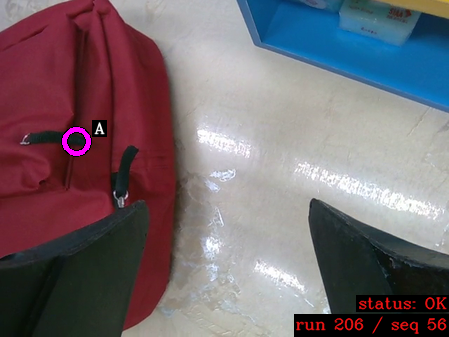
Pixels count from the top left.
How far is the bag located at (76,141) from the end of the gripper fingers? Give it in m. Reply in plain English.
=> Looks like 0.178 m.
